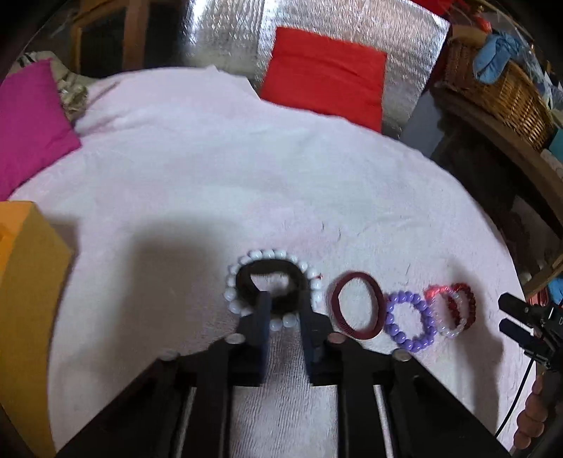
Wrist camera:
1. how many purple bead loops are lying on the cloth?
just one
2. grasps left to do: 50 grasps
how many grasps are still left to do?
there are 50 grasps left to do.
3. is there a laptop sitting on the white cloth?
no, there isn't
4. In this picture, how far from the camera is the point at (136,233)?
approximately 6.2 in
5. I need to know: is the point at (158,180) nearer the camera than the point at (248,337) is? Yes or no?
no
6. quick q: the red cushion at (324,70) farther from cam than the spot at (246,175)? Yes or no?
yes
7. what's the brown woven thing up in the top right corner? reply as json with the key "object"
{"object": "wicker basket"}
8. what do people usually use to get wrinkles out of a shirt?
an iron
